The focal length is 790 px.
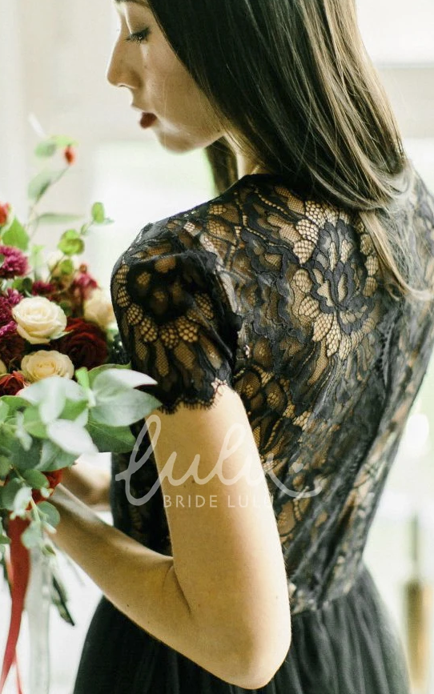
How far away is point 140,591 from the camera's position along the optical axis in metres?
0.72

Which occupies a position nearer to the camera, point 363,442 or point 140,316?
point 140,316

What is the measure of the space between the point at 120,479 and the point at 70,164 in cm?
41

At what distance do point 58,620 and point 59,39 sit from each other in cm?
103

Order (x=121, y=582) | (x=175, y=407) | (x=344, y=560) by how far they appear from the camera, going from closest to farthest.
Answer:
(x=175, y=407) < (x=121, y=582) < (x=344, y=560)

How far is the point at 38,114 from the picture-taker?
1.31 metres

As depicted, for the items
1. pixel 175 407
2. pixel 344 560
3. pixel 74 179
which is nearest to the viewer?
pixel 175 407

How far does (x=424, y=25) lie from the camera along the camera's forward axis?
4.27 feet

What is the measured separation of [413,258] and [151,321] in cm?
30

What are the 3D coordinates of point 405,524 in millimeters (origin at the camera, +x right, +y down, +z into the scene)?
(360, 339, 1518)

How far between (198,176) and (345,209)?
0.71 meters

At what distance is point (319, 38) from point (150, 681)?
2.25 feet

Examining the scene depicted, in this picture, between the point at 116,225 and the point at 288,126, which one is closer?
the point at 288,126

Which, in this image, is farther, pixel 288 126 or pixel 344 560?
pixel 344 560

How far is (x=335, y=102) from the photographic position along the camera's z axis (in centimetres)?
73

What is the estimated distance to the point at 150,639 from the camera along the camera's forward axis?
2.89 feet

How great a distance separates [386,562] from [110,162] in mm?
923

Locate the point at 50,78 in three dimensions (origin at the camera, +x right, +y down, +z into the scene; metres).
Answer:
(-0.27, -0.44, 1.29)

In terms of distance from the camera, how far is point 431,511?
1.51m

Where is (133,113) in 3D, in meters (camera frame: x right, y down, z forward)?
(-0.14, -0.39, 1.32)

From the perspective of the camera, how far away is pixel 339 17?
29.3 inches

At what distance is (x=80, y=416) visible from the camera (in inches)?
23.8

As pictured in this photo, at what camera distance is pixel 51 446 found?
63cm
